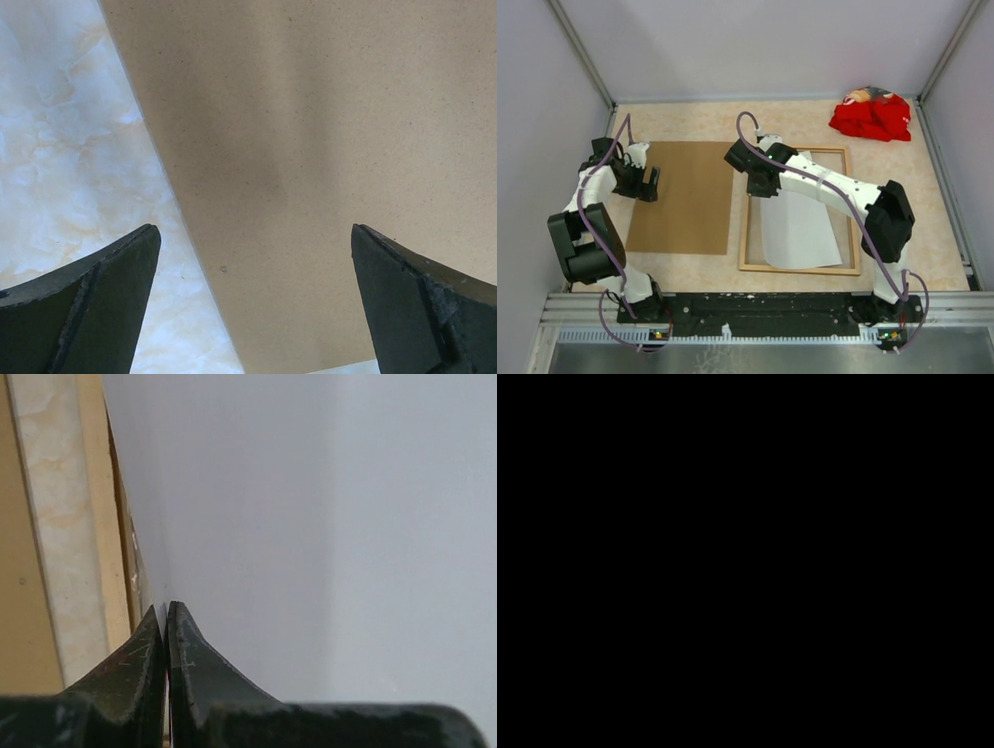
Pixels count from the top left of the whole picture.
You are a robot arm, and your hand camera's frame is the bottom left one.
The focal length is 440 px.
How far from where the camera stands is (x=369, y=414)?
0.811ft

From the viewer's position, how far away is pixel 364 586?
279mm

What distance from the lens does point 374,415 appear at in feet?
0.813

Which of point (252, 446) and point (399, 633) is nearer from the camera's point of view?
point (252, 446)

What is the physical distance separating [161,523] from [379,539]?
127mm

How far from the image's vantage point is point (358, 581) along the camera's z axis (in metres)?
0.278

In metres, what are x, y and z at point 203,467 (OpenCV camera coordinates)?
(-0.026, -0.052, 0.246)

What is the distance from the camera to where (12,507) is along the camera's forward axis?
0.821 feet

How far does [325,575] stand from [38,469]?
0.181 meters

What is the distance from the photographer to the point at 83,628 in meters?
0.283

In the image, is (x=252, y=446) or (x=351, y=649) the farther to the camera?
(x=351, y=649)

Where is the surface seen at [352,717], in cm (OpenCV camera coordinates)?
(0.7, 1.1, 3.4)

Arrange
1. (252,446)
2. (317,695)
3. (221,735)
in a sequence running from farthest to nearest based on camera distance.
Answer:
(317,695) > (252,446) > (221,735)

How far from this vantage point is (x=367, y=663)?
0.975 ft

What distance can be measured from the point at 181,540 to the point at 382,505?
11.6 centimetres

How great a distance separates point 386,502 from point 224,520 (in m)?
0.091

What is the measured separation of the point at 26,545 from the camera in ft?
0.850
